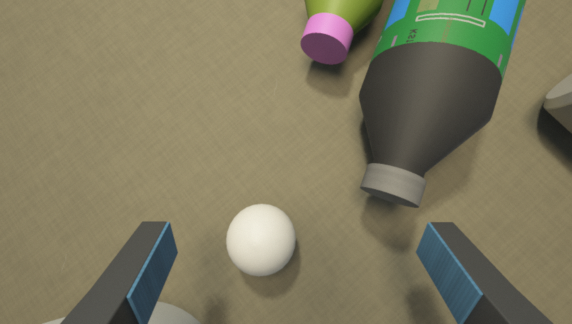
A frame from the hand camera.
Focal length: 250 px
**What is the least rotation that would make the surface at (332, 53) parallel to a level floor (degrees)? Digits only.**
90

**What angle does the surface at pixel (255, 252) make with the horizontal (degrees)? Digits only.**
12

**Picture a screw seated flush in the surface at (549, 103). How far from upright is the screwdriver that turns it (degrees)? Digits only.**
68

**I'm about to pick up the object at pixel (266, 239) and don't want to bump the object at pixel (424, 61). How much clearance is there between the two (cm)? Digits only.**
4.3

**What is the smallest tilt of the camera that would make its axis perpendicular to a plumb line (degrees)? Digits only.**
80

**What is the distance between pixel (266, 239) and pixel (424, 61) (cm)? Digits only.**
11.1

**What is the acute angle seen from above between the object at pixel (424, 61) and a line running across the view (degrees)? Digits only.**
68

